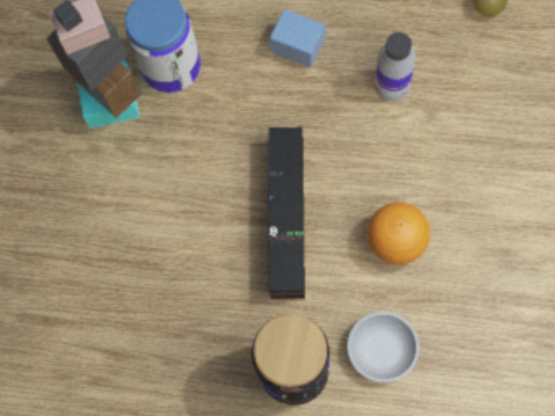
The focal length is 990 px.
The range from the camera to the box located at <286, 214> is 116.5 centimetres.
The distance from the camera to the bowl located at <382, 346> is 115.4 centimetres.
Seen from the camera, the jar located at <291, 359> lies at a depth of 100.4 centimetres.
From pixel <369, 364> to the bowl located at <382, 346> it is 2.6 centimetres.
